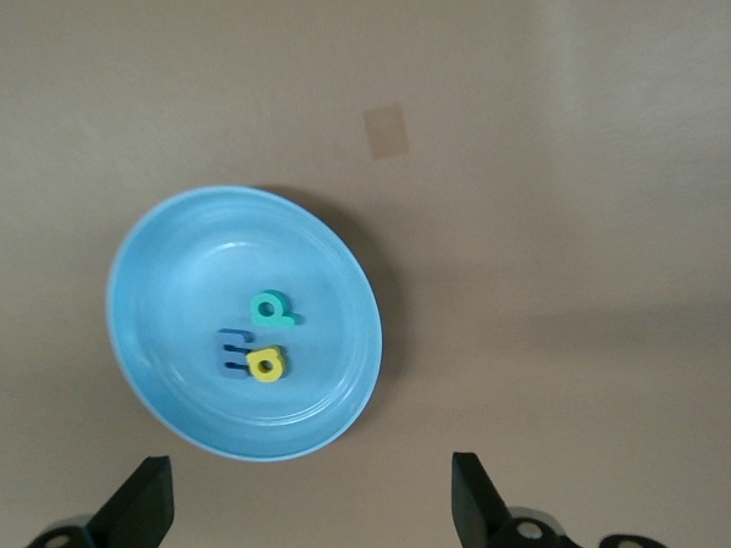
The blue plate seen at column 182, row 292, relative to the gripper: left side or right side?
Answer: Left.
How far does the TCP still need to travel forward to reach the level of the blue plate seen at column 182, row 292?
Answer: About 18.4 cm.
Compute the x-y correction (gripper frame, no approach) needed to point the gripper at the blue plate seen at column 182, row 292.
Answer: 10.8 cm left, 4.1 cm up.
